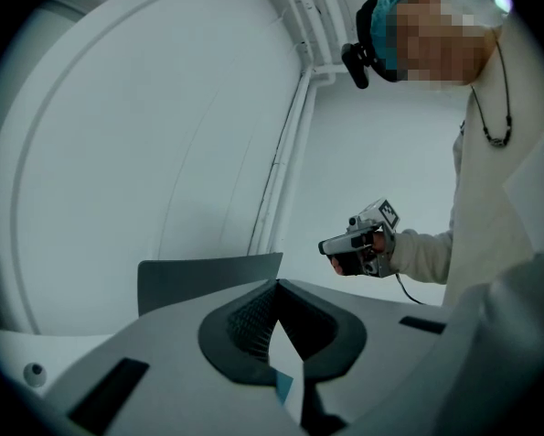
**As seen in the photo, which lies farther from the camera: the spot at pixel (304, 212) or the spot at pixel (377, 216)?**
the spot at pixel (304, 212)

**Is the spot at pixel (378, 168) in front of the spot at pixel (390, 256), as seen from the camera? Yes or no?**
no

**Which is nearest the camera out of the spot at pixel (229, 107) and the spot at pixel (336, 206)?**
the spot at pixel (229, 107)

**How much distance lies between the spot at pixel (378, 168) and the spot at pixel (185, 216), point to point? Measure in cm. Don't use digits.**
one hundred thirty-three centimetres

**The spot at pixel (185, 216) is how far from the camera? Measure in cm. Don't use digits.**
forty-seven centimetres

**Between the spot at pixel (304, 212) and the spot at pixel (377, 216), what's the distance? Measure in cm. Don't use digits.**
ninety centimetres

